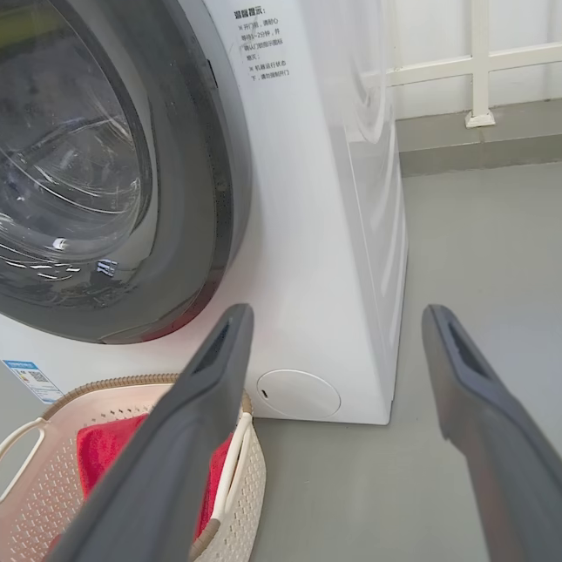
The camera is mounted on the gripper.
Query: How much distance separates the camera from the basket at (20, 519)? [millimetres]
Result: 448
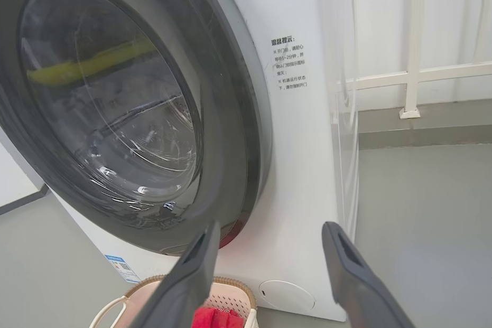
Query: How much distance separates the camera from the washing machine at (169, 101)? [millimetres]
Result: 347
